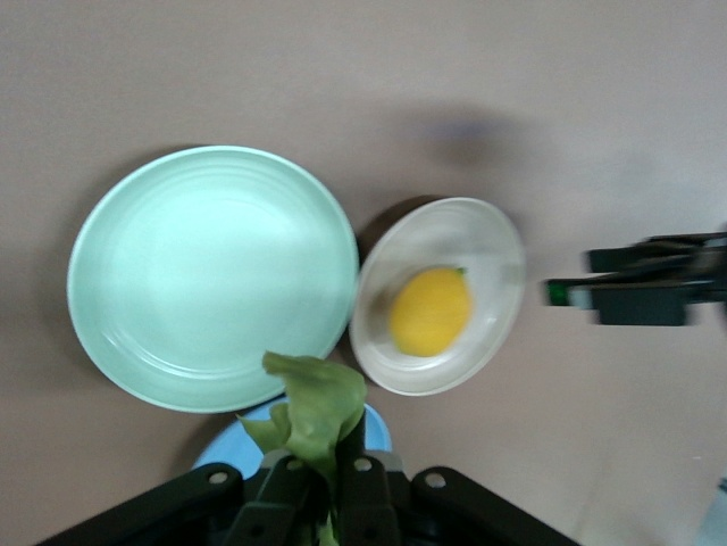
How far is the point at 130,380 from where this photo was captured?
1.002ft

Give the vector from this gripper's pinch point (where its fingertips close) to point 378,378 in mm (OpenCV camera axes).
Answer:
(21, 32, 251)

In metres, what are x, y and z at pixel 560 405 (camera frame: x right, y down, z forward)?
(0.274, 0.180, 0.620)

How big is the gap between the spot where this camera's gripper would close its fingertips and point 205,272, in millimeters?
203

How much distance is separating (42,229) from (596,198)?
54.0 centimetres

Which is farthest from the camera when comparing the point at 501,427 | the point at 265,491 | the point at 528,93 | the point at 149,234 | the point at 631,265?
the point at 501,427

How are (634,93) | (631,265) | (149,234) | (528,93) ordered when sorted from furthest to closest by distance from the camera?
(634,93), (528,93), (631,265), (149,234)

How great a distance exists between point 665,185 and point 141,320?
635 mm

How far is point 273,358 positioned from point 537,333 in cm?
47.3

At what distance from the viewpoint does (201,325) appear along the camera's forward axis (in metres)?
0.333

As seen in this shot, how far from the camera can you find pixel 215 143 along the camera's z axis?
1.001 feet

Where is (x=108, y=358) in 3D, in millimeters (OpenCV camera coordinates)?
(-175, 55, 295)

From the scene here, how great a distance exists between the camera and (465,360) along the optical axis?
47.9 cm

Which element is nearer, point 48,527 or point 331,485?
point 331,485

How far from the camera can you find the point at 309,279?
0.362 meters

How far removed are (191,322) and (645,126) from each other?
54.7 centimetres

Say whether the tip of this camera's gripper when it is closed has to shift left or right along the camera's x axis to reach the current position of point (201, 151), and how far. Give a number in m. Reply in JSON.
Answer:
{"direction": "left", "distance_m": 0.095}

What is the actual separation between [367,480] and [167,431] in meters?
0.300

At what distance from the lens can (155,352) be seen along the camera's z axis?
1.048ft

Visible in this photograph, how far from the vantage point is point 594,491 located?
75.3cm

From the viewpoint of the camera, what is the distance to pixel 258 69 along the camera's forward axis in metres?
0.303

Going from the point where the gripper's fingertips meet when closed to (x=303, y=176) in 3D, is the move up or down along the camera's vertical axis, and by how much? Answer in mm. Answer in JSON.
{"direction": "up", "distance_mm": 134}

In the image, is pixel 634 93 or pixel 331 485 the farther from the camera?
pixel 634 93

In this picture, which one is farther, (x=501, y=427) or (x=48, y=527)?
(x=501, y=427)

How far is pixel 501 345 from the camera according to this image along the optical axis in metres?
0.517

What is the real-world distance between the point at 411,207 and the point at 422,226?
0.78 inches

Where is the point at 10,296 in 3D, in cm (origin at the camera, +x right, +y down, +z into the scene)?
(-22.5, 1.2, 27.6)
